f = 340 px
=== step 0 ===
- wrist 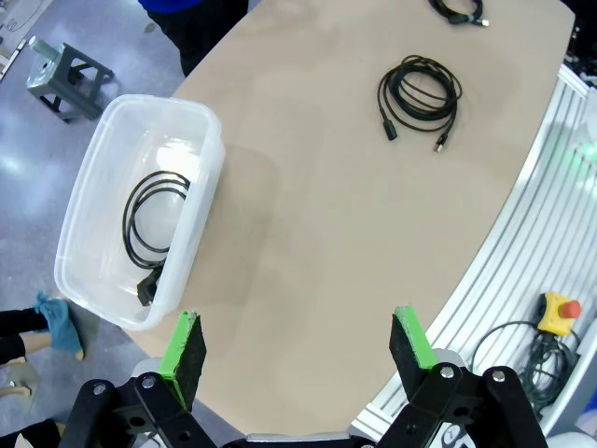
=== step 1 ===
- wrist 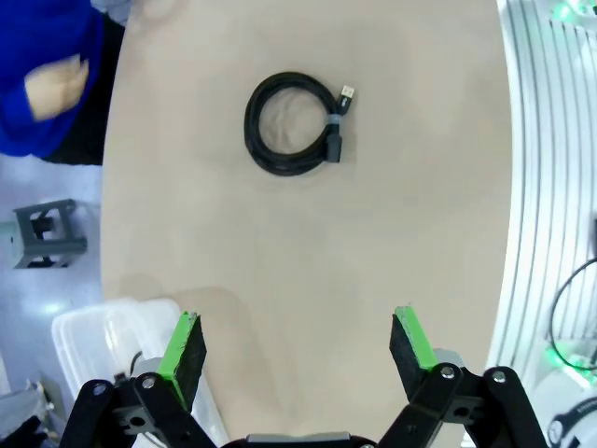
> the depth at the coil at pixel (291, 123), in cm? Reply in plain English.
Measured from the camera, the coil at pixel (291, 123) is 40.9 centimeters away.
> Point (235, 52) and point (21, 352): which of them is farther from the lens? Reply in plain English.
Measured from the camera, the farther of point (235, 52) and point (21, 352) is point (21, 352).
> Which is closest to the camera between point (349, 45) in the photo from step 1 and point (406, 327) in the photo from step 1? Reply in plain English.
Between point (406, 327) in the photo from step 1 and point (349, 45) in the photo from step 1, the nearer to the camera turns out to be point (406, 327) in the photo from step 1.
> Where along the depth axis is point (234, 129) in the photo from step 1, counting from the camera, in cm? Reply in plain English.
The camera is separated from point (234, 129) in the photo from step 1 by 42.9 centimeters.
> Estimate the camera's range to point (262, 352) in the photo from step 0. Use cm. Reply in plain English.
From the lens, point (262, 352) in the photo from step 0 is about 50.2 centimeters away.
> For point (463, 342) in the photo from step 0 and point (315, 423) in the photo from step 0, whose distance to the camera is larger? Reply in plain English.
In terms of distance to the camera, between point (463, 342) in the photo from step 0 and point (315, 423) in the photo from step 0 the larger belongs to point (463, 342) in the photo from step 0.
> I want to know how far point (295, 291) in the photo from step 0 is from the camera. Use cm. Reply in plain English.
Measured from the camera, point (295, 291) in the photo from step 0 is 51.0 centimeters away.
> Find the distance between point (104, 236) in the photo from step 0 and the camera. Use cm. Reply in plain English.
Looking through the camera, point (104, 236) in the photo from step 0 is about 52.7 centimeters away.
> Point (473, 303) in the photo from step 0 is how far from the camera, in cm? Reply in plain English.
The camera is separated from point (473, 303) in the photo from step 0 by 60.9 centimeters.
